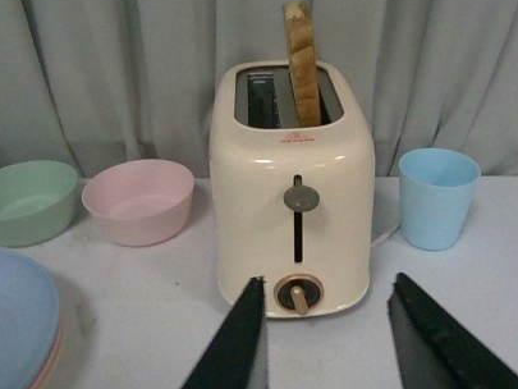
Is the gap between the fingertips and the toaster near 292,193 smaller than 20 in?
Yes.
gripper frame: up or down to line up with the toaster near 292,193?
Down.
